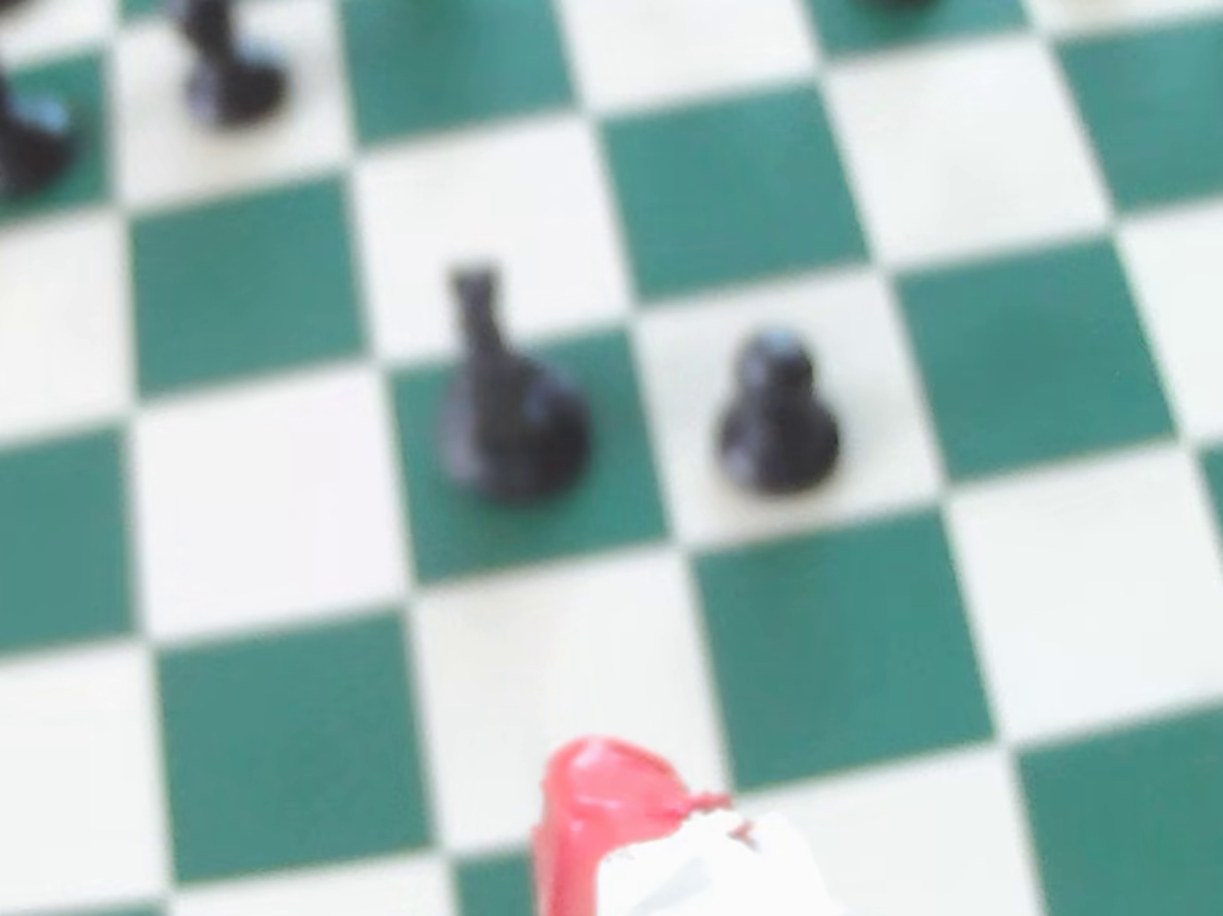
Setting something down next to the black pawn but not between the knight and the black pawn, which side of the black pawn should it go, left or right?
Right
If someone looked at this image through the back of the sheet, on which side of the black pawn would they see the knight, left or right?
Right
